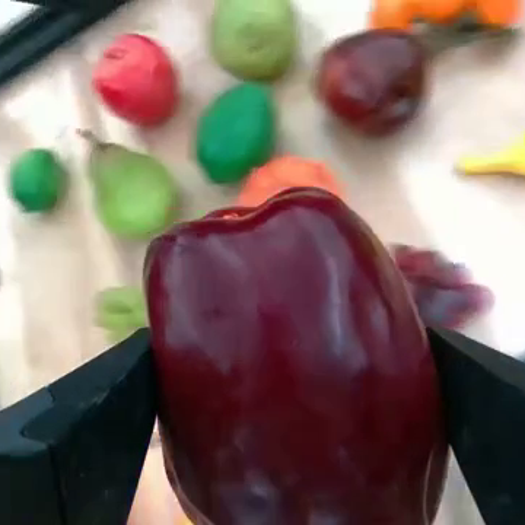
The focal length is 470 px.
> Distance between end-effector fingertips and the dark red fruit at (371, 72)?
Around 28.0 centimeters, I'd say.
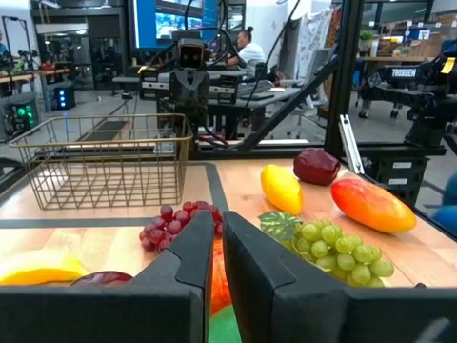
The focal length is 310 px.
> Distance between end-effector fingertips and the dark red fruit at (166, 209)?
Around 31.2 centimeters, I'd say.
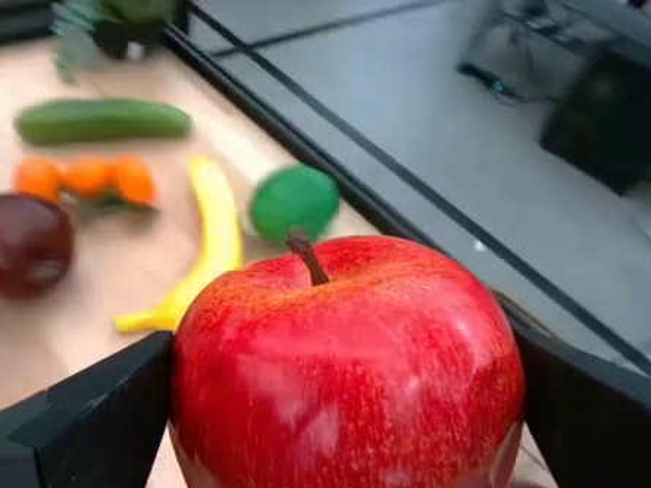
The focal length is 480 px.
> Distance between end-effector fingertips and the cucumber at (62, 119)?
Around 43.5 centimeters, I'd say.
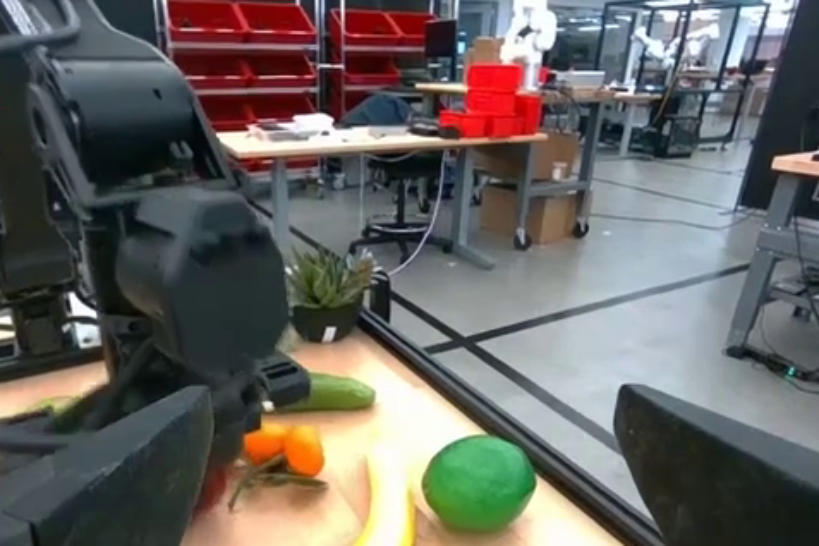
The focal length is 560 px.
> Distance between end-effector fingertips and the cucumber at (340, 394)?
Around 44.4 centimeters, I'd say.
